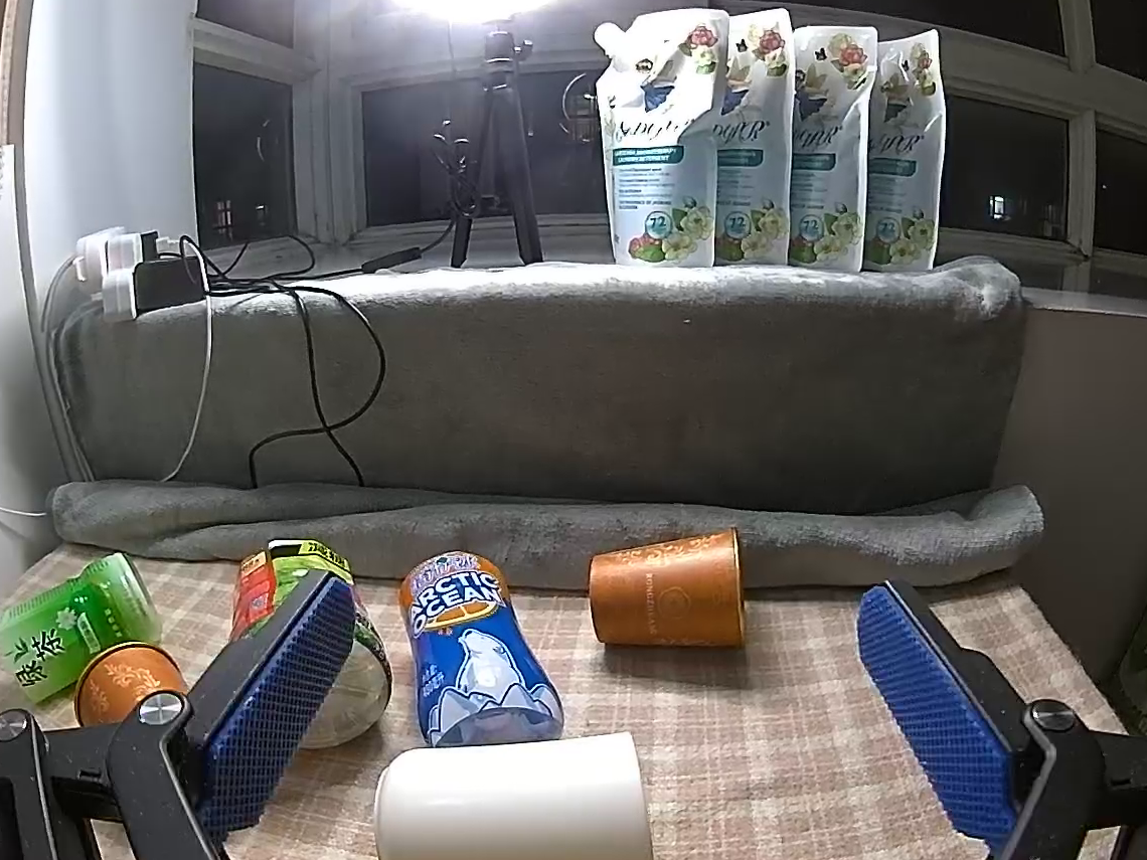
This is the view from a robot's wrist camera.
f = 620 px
(1) If the camera faces along -z, as in OpenGL, which would have the larger z coordinate, the orange patterned paper cup at (673, 593) or the white cup at (538, 825)?
Solution: The white cup
(2) If an editor dragged the two together until they overlapped, respecting occlusion by depth, which of the orange patterned paper cup at (673, 593) or the white cup at (538, 825) would stay fully visible?
Solution: The white cup
